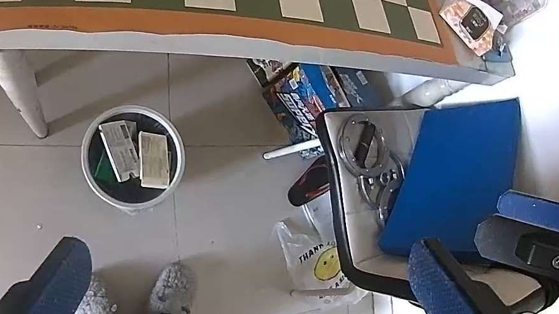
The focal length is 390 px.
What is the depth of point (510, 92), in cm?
86.5
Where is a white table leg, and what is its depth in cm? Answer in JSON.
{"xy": [11, 67], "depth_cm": 56.3}
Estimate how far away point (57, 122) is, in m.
1.062
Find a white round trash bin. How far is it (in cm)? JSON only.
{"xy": [126, 195], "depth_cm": 85.7}
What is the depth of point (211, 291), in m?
1.099
